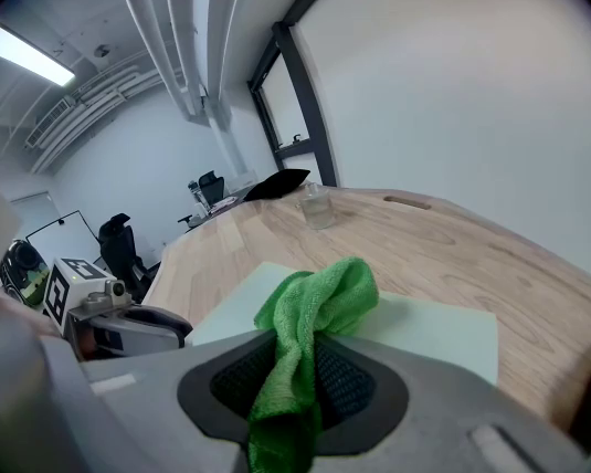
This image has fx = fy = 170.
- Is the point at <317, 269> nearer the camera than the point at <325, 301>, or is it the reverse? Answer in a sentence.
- I'd say the point at <325, 301>.
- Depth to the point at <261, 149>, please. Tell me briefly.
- About 175.3 cm.
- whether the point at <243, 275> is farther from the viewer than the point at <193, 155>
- No
